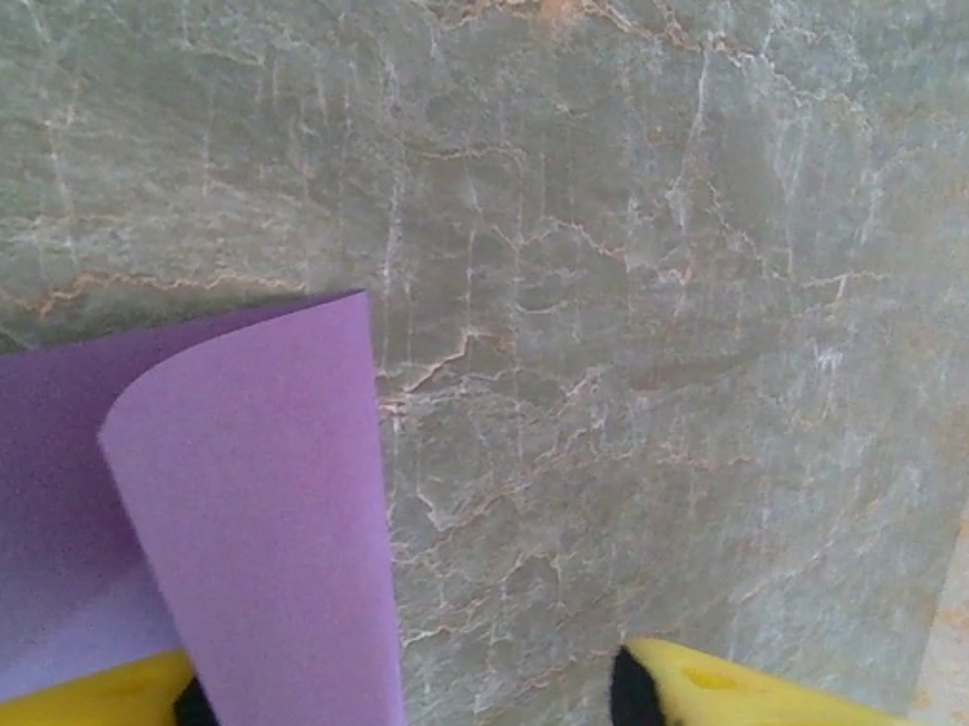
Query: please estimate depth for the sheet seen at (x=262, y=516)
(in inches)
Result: 4.5 in.
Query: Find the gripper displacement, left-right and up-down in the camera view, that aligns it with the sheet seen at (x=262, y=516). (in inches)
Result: 0.9 in to the left and 0.3 in up should do it.
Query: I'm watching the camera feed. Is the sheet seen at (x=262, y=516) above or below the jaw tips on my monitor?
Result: In the image, the sheet seen at (x=262, y=516) is above the jaw tips.
